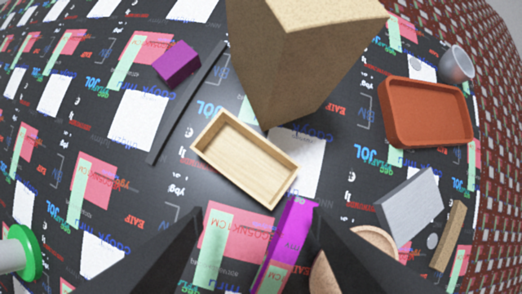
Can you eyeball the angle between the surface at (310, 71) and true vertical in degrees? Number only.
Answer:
0
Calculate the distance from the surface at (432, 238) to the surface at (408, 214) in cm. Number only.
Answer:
8.2
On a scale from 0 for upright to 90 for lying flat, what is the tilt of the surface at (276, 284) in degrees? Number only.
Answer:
90
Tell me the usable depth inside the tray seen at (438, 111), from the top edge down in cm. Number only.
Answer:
1.6
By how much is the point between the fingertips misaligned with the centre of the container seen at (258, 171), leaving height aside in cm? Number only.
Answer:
5.0
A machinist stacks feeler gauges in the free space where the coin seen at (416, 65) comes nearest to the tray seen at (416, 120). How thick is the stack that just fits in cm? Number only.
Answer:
2.9
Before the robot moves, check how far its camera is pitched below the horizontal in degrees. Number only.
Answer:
78
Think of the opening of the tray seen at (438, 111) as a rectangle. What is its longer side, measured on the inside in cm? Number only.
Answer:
17.3
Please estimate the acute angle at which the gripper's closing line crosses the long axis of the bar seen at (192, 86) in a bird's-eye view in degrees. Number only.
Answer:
64
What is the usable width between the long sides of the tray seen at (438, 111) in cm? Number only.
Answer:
8.2
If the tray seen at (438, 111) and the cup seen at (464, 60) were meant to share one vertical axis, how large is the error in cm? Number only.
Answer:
11.4
